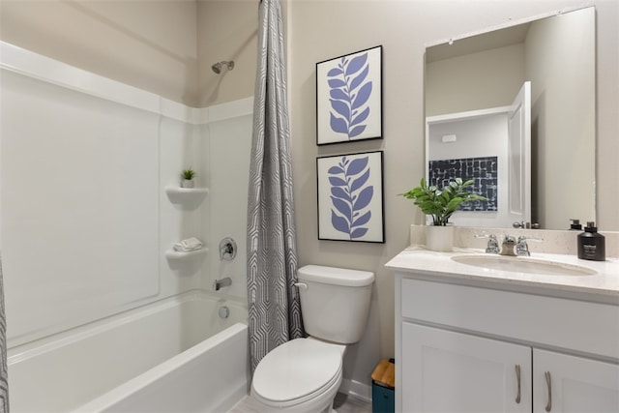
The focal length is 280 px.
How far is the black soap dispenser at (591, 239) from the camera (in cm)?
113.0
